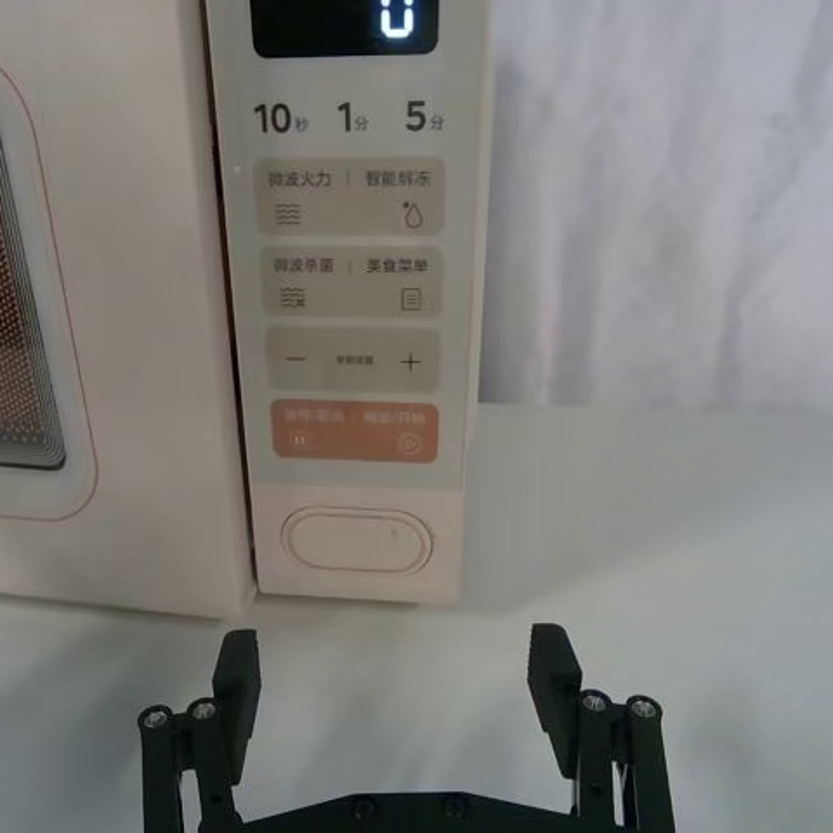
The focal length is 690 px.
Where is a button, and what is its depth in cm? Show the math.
Location: (358, 540)
Endpoints: (281, 536), (430, 543)
Size in pixels = √((430 − 281)² + (543 − 536)²) = 149 px
Physical size ≈ 5.7 cm
Depth = focal length × physical size ÷ size in pixels = 690 × 5.7 ÷ 149 = 26.4 cm
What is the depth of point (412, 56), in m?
0.190
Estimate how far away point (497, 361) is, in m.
0.550
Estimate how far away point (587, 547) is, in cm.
32.5
